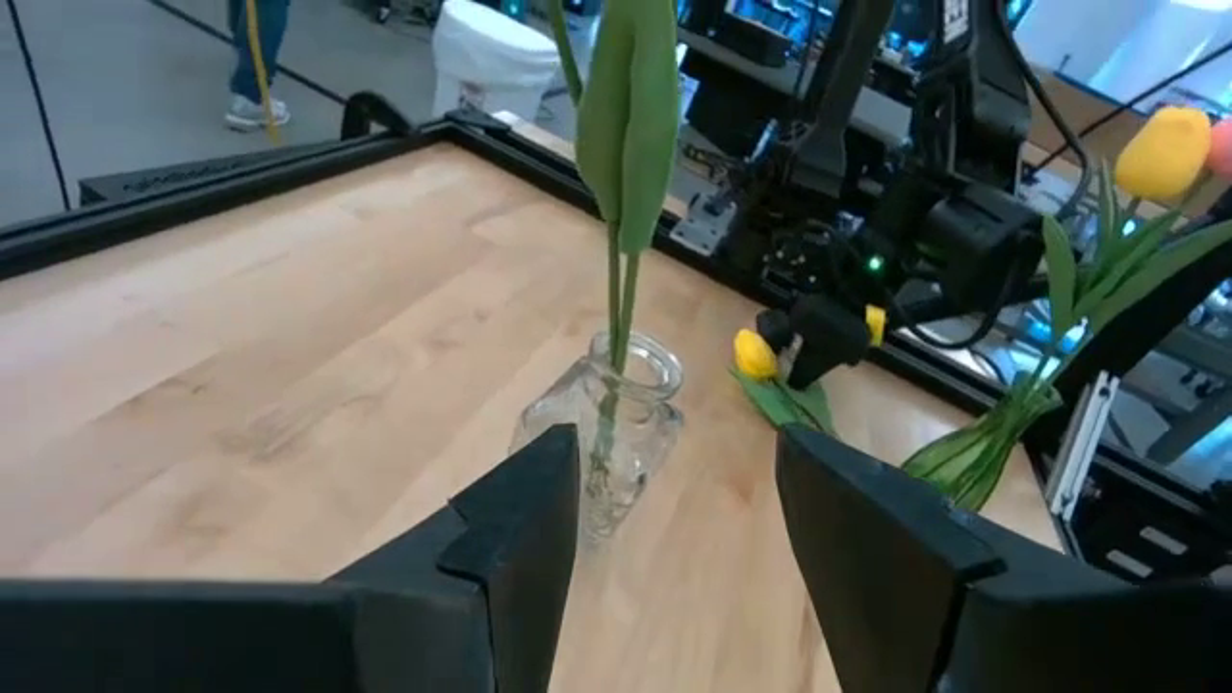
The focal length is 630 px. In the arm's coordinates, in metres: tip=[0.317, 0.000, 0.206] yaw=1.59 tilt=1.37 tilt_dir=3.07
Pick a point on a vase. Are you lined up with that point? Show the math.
Vase: pixel (618, 407)
Where the gripper would land if lowered straight down: below the picture
Offset right in the picture ~ 0.027 m
Offset up in the picture ~ 0.143 m
Picture right, in the arm's axes = (cos(yaw), sin(yaw)) = (cos(1.59), sin(1.59)) = (-0.019, 1.000)
Picture up, in the arm's axes = (-sin(yaw), cos(yaw)) = (-1.000, -0.019)
Move = offset right * picture right + offset up * picture up = 0.027 * (-0.019, 1.000) + 0.143 * (-1.000, -0.019) = (-0.144, 0.024) m
Target = tip + move = (0.317, 0.000) + (-0.144, 0.024) = (0.173, 0.024) m
Distance to move = sqrt((-0.144)**2 + 0.024**2) = 0.146 m
Lined up (within 0.02 m)? 0.146 >= 0.02, so no
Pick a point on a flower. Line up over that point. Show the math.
Flower: pixel (1161, 160)
Where the gripper would land if lowered straight down: below the picture
Offset right in the picture ~ 0.262 m
Offset up in the picture ~ 0.247 m
Picture right, in the arm's axes = (cos(yaw), sin(yaw)) = (cos(1.59), sin(1.59)) = (-0.019, 1.000)
Picture up, in the arm's axes = (-sin(yaw), cos(yaw)) = (-1.000, -0.019)
Move = offset right * picture right + offset up * picture up = 0.262 * (-0.019, 1.000) + 0.247 * (-1.000, -0.019) = (-0.252, 0.257) m
Target = tip + move = (0.317, 0.000) + (-0.252, 0.257) = (0.065, 0.257) m
Distance to move = sqrt((-0.252)**2 + 0.257**2) = 0.360 m
Lined up already (within 0.02 m)? 0.360 >= 0.02, so no
